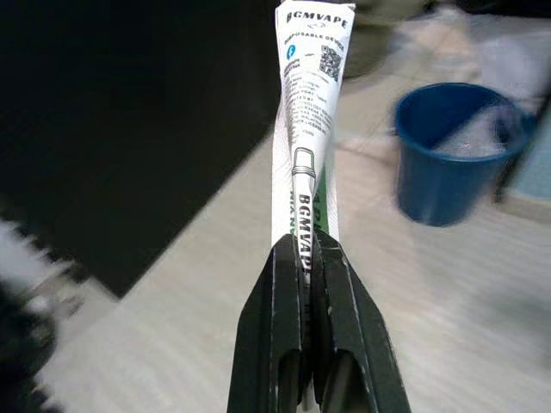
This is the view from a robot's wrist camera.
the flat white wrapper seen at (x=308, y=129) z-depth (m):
0.113
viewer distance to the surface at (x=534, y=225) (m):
0.982
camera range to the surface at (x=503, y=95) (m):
0.869
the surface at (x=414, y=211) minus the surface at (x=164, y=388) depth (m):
0.175
